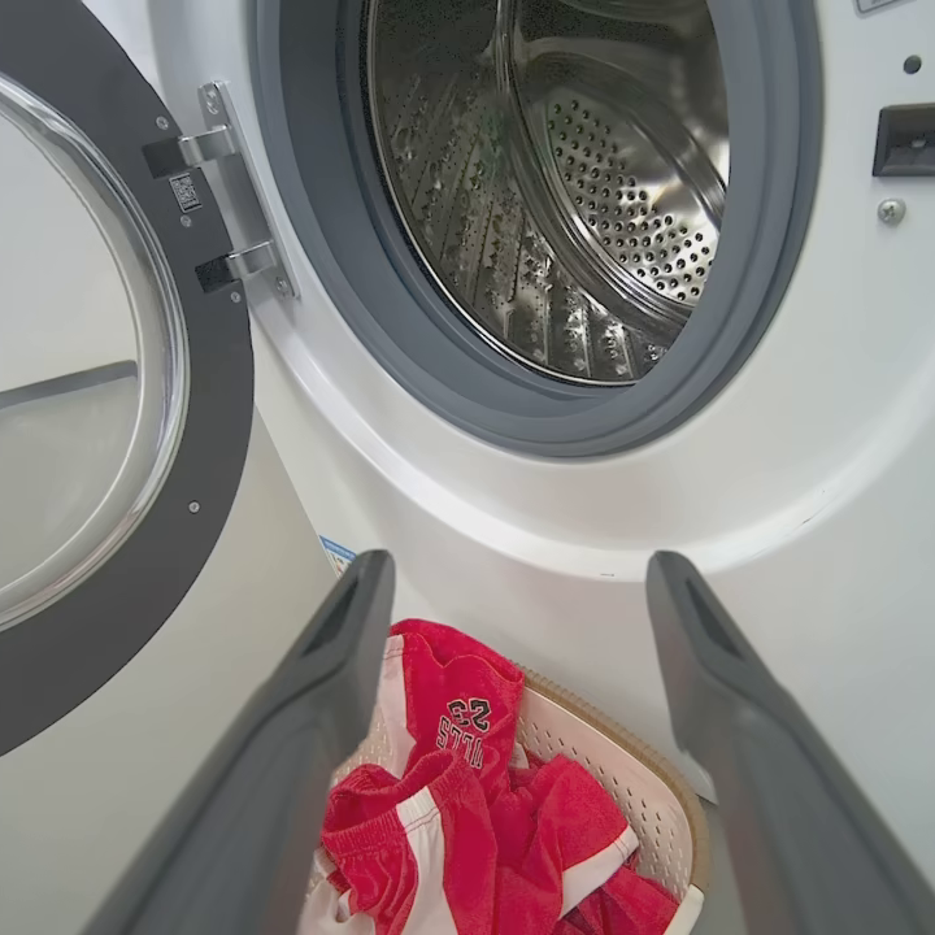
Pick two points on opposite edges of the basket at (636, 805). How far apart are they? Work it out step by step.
True size: about 17.9 cm
Edges: (532, 671), (703, 891)
Size in the image = sqrt((703 - 532)^2 + (891 - 671)^2) = 279 px
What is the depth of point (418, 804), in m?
0.377
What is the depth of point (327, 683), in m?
0.080
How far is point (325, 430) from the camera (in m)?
0.532
